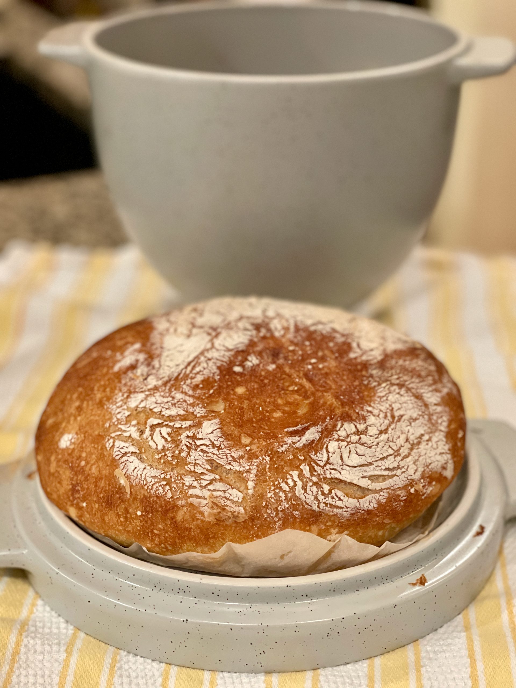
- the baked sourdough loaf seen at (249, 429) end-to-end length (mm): 207
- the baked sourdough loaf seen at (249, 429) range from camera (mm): 548
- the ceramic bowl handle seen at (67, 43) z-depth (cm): 76.6
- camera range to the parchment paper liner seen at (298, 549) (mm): 521
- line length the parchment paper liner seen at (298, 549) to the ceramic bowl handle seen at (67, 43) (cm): 40.9
